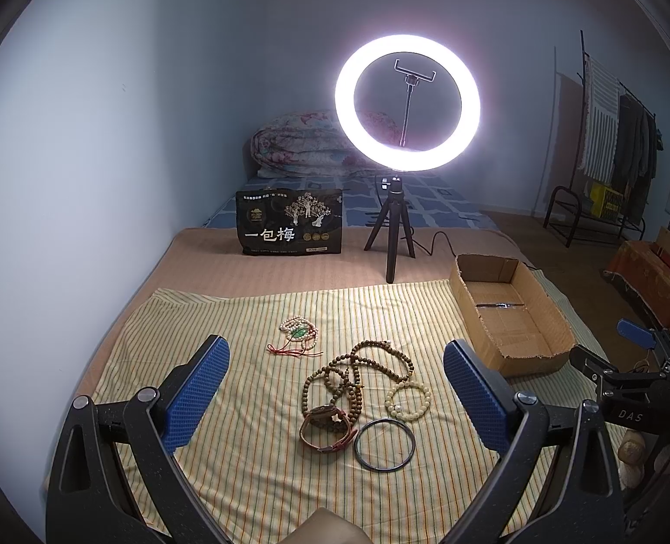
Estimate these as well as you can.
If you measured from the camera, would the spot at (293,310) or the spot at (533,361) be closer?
The spot at (533,361).

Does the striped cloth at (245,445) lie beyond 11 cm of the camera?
Yes.

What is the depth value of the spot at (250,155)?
Approx. 124.4 cm.

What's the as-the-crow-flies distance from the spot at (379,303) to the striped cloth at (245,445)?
Approx. 31.8 cm.

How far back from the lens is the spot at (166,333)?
Approx. 38.1 cm.

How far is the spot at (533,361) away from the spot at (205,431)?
Approx. 43.5 cm.

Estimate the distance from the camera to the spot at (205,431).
Approx. 26.0 cm.

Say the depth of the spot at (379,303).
Approx. 46.7 cm.

